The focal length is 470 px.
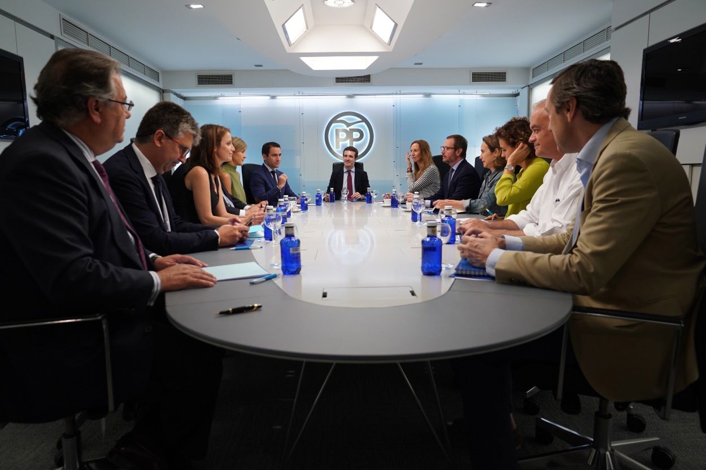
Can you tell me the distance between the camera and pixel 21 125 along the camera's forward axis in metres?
4.72

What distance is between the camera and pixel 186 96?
30.8ft

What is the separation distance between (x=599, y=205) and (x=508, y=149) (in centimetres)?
209

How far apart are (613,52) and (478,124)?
3.97 meters

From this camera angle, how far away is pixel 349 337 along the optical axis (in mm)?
1067

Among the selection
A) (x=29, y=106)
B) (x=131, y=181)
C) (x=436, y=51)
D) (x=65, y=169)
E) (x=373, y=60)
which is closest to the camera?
(x=65, y=169)

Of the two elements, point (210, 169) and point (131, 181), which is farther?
point (210, 169)

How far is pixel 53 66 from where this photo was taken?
1.46 meters

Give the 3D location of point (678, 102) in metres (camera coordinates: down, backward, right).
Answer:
(-1.29, -4.52, 3.16)

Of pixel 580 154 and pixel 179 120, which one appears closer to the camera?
pixel 580 154

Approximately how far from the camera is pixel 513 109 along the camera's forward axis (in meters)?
9.64

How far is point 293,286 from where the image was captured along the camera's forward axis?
1.52 metres

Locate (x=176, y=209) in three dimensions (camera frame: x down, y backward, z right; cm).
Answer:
(-18, -327, -124)

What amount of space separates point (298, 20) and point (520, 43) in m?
3.66

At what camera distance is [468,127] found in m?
9.60

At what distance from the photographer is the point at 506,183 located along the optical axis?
3277mm

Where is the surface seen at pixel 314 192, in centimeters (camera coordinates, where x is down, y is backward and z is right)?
(-87, -962, -79)

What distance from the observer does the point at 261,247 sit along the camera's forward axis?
7.58 feet

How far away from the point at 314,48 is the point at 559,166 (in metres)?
4.52

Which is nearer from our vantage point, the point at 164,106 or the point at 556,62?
the point at 164,106

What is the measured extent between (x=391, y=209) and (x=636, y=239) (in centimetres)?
311

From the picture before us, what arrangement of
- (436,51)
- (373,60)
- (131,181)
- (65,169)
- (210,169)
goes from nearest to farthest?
(65,169) < (131,181) < (210,169) < (373,60) < (436,51)

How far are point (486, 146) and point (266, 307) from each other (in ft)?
10.8
